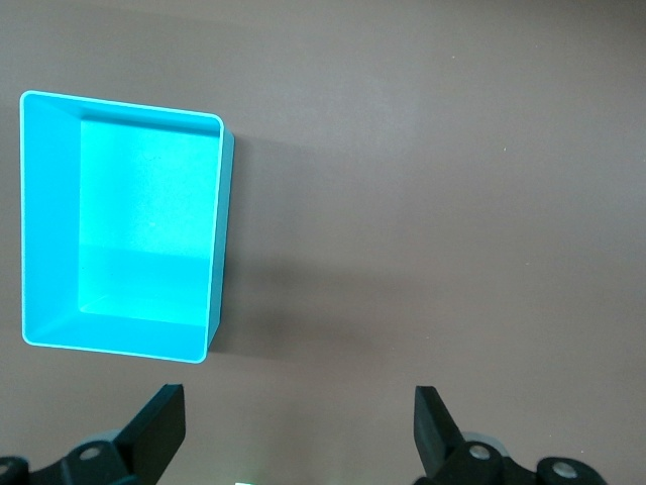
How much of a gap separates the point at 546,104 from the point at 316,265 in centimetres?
40.3

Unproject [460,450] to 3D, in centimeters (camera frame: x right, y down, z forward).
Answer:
(3.7, 5.6, 10.7)

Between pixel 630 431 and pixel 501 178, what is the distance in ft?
1.60

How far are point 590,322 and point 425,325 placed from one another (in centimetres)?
26.4

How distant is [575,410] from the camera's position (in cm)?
64.2

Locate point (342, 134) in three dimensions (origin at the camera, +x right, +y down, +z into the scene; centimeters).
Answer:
(2.3, -15.9, 55.7)

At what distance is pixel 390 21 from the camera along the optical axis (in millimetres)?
530

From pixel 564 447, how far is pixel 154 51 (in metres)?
0.89

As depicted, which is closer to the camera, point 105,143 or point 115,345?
point 115,345

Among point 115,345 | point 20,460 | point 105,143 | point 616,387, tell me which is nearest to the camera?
point 20,460

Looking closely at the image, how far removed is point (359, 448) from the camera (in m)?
0.65

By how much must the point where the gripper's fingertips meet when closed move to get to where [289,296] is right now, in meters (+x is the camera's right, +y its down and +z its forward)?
(-0.046, 0.014, 0.435)

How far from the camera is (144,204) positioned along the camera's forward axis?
568 millimetres

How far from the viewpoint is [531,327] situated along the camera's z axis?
61.4cm

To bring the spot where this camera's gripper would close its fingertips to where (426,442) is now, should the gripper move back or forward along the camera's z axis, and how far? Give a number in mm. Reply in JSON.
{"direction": "back", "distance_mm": 34}

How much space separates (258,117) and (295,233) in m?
0.17

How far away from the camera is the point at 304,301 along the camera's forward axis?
0.60 meters

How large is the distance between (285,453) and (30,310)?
0.43 meters

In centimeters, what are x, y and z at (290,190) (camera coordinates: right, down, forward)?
(-5.2, -8.2, 57.0)

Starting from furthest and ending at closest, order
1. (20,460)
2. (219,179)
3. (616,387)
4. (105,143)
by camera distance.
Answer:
(616,387) → (105,143) → (219,179) → (20,460)

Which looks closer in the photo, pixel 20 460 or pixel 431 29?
pixel 20 460

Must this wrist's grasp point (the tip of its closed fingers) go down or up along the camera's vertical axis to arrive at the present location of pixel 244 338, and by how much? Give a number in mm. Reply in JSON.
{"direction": "down", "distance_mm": 82}

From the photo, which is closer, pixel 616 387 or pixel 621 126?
pixel 621 126

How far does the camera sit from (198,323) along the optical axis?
60.1 cm

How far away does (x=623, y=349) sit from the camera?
0.62 meters

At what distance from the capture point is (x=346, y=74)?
54.2 centimetres

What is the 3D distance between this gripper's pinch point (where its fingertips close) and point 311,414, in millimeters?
519
